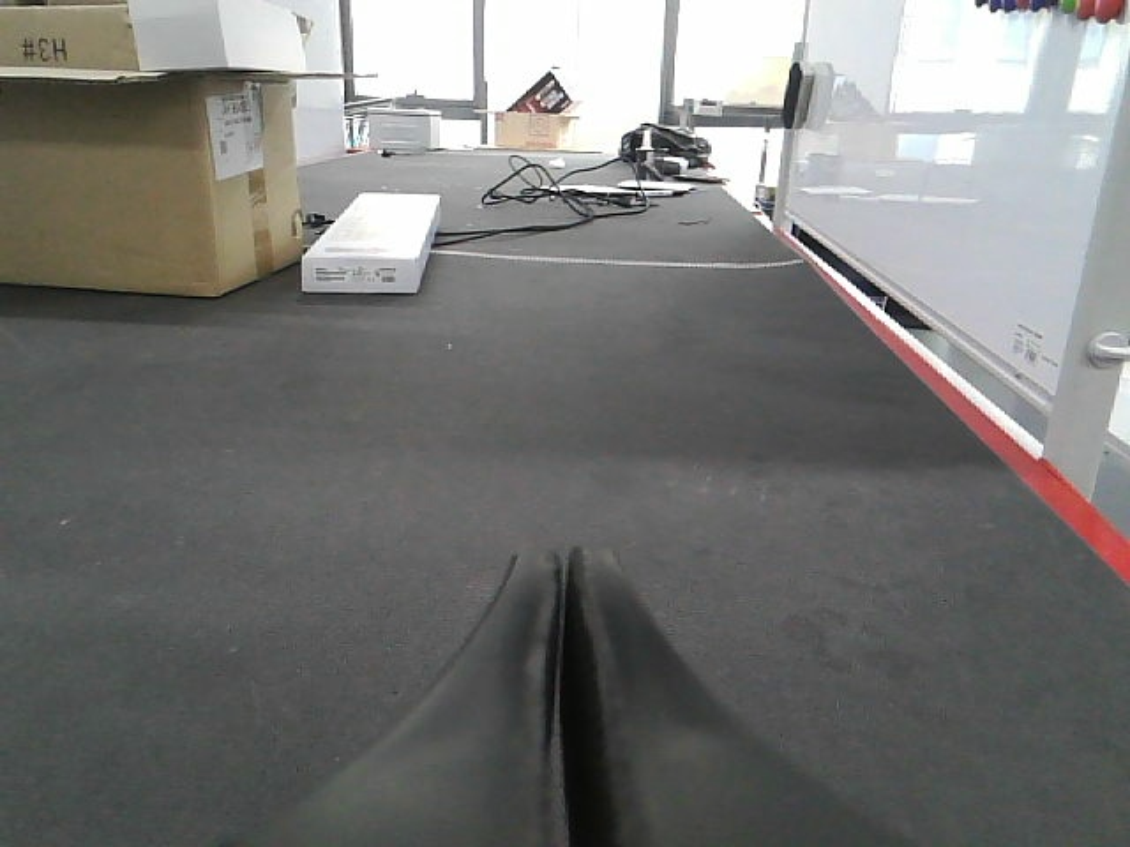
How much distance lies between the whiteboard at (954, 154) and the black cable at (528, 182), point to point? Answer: 144.5 centimeters
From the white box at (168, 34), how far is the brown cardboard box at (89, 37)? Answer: 16.6 centimeters
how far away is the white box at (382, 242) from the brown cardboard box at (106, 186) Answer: 31.4 centimeters
